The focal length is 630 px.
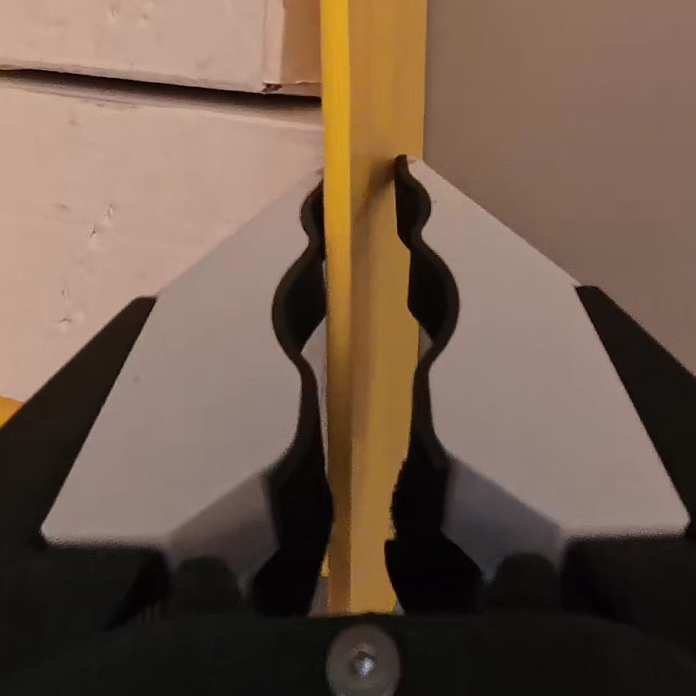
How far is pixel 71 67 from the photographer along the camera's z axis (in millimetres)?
166

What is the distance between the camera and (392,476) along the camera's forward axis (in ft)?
0.586

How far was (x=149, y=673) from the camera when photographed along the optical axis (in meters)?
0.057

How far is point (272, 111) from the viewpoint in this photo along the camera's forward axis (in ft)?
0.505

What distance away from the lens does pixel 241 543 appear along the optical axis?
7.6 centimetres

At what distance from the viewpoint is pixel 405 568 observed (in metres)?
0.228

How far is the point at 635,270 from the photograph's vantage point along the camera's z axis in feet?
0.612

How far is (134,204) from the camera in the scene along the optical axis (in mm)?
176
